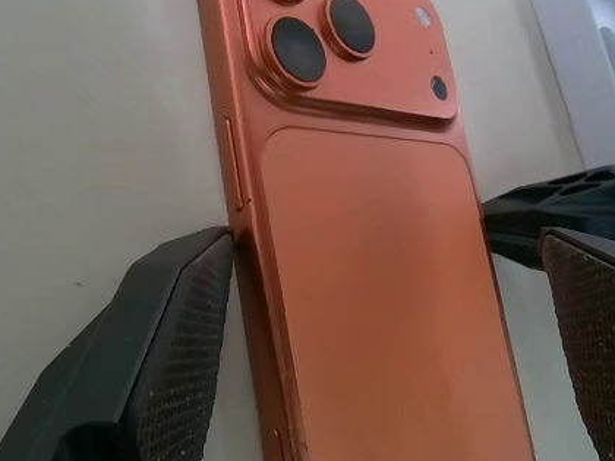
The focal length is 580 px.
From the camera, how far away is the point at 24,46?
9.4cm

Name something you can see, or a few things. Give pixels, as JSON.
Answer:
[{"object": "phone", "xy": [372, 284]}]

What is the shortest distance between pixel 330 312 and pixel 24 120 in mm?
61

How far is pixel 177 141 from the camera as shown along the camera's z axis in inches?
4.22

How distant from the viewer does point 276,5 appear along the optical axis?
0.116 meters

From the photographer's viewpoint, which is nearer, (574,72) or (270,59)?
(270,59)

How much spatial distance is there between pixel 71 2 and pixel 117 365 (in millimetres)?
69

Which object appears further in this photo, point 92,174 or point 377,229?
point 377,229

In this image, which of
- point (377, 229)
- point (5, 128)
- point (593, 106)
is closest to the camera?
point (5, 128)

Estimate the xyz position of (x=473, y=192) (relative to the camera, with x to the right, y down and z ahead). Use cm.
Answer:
(4.6, -1.1, 15.7)

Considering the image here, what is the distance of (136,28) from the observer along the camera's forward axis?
0.353 feet

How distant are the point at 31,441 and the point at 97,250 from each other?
38 millimetres

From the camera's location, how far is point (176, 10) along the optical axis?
0.373ft

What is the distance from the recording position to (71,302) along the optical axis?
8.9 centimetres

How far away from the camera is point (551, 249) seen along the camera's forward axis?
101 mm

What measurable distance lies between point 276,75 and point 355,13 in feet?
0.103

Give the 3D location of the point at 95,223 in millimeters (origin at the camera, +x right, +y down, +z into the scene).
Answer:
(-34, -1, 95)

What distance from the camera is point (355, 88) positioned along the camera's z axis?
0.413 feet
